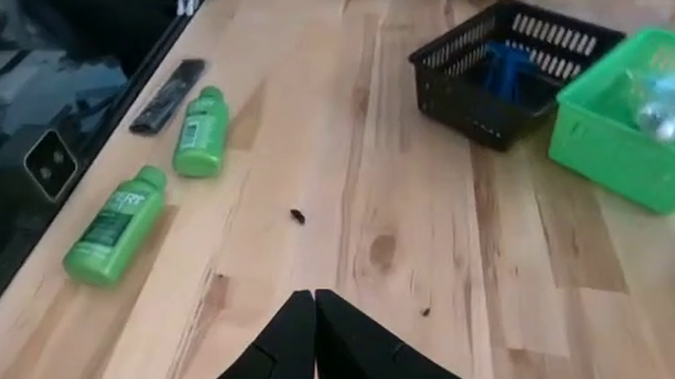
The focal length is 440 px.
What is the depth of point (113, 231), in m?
0.30
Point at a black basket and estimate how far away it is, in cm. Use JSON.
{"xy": [566, 42], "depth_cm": 39.6}
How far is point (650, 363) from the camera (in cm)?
24.4
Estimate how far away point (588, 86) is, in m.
0.33
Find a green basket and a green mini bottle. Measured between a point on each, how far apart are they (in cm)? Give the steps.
Green basket: pixel (647, 168), depth ≈ 28.8 cm
Green mini bottle: pixel (100, 256), depth ≈ 28.4 cm
Gap across the image ≈ 36.5 cm
Depth gap = 28.8 − 28.4 = 0.4 cm
Distance = √(gap across the image² + depth gap²) = √(36.5² + 0.4²) = 36.5 cm
